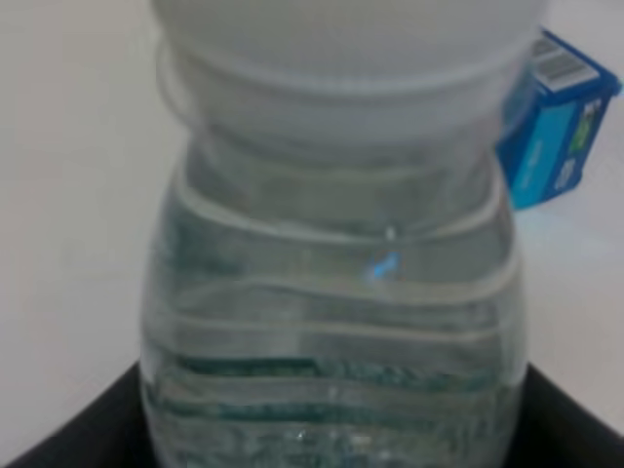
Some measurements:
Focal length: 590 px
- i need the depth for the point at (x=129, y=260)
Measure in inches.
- 9.2 inches
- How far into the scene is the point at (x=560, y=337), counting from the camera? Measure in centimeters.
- 21.1 centimeters
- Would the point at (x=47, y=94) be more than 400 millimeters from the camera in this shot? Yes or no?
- no
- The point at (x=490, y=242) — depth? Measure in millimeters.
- 245 millimeters
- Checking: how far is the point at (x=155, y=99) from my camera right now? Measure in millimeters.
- 308 millimeters
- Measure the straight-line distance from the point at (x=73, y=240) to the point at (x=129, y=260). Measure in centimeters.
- 2.7 centimeters
